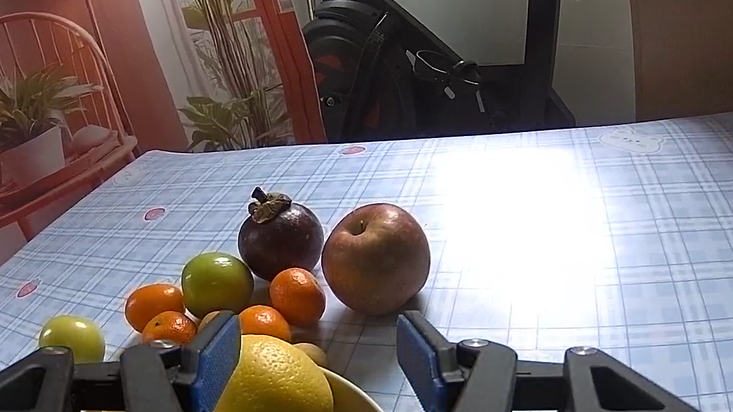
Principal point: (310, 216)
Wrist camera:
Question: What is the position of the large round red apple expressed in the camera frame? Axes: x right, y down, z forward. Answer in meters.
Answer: [0.034, 0.032, 0.277]

